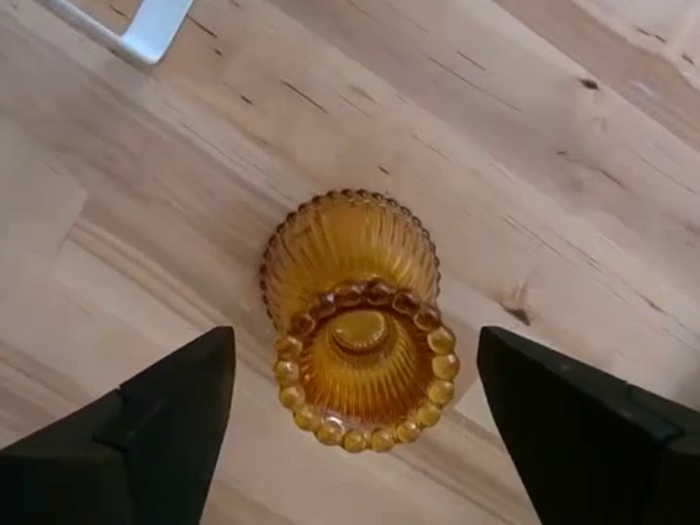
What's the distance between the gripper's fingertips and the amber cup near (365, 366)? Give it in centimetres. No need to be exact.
1 cm
